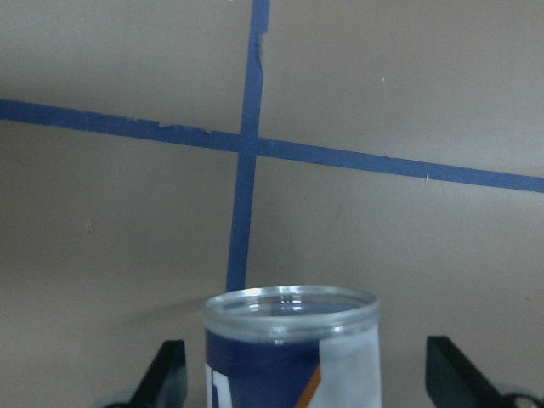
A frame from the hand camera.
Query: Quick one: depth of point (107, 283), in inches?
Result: roughly 7.3 inches
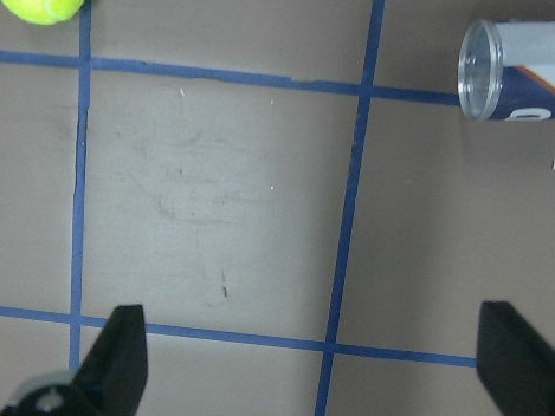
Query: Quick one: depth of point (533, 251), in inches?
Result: roughly 19.4 inches
